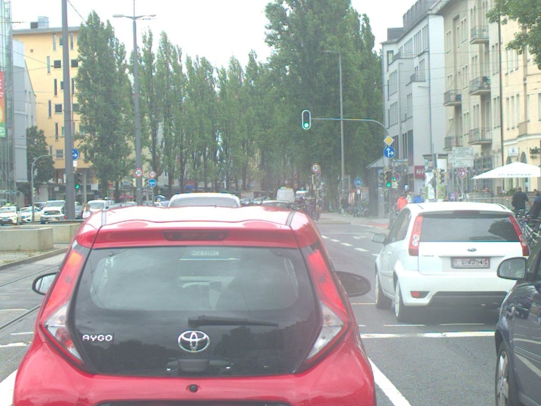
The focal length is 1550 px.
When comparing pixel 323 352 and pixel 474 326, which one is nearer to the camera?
pixel 323 352

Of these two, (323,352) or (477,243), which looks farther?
(477,243)

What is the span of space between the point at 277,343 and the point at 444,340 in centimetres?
994

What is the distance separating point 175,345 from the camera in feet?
21.4

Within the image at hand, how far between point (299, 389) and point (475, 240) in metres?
11.5

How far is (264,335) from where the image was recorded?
6.54 meters

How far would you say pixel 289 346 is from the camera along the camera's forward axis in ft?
21.5

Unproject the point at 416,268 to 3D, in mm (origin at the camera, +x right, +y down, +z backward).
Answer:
(1713, 765, -18212)

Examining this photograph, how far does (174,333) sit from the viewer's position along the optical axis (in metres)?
6.53

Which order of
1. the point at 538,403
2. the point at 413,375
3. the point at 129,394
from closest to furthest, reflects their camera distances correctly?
the point at 129,394
the point at 538,403
the point at 413,375

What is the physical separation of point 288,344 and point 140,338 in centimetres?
62

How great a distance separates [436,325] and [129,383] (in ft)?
39.6

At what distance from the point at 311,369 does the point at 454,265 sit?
11.5m

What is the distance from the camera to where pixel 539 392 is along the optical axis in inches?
371

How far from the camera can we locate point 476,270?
17.7 m

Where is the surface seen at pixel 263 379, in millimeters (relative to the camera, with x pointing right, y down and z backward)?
(-28, 733, -6476)

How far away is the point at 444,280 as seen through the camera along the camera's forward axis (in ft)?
58.6

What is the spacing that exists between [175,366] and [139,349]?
194mm

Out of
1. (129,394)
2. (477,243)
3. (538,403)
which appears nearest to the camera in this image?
(129,394)

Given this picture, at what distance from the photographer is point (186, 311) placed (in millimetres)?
6540

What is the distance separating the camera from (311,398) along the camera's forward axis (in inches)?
256

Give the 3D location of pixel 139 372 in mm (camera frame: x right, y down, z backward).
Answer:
(-554, 715, -6552)
